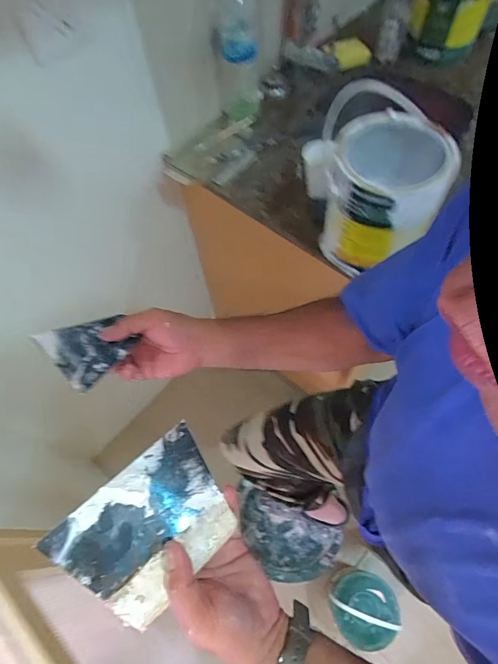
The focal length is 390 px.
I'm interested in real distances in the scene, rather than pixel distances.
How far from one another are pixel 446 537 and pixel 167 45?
927 millimetres

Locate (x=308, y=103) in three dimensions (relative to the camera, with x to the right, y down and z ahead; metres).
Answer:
(0.151, -0.579, 0.984)

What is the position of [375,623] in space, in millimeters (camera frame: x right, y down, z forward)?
(310, 716, 952)

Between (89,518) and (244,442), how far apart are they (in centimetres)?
41.6

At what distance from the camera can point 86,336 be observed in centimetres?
40.3

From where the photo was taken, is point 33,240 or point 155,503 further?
point 33,240

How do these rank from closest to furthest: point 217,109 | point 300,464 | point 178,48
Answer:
point 300,464, point 178,48, point 217,109

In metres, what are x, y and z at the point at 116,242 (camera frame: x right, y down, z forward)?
(-0.317, -0.214, 0.931)

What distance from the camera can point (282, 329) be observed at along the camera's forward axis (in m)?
0.449

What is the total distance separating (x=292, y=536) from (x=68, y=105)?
111.1 cm

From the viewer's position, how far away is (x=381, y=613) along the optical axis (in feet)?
3.223

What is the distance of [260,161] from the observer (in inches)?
34.09

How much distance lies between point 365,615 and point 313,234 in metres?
0.932

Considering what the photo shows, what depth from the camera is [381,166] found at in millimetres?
614

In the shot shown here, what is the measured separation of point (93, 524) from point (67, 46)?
0.725m

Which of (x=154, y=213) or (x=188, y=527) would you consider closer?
(x=188, y=527)

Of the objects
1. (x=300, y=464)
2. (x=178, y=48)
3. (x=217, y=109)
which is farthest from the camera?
(x=217, y=109)

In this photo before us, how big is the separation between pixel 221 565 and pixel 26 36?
0.763 m

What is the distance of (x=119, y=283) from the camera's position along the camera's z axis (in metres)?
1.001

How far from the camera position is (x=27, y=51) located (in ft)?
1.998

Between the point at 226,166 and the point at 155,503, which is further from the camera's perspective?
the point at 226,166

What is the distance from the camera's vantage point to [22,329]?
2.966 ft

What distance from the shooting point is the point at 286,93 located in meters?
0.986
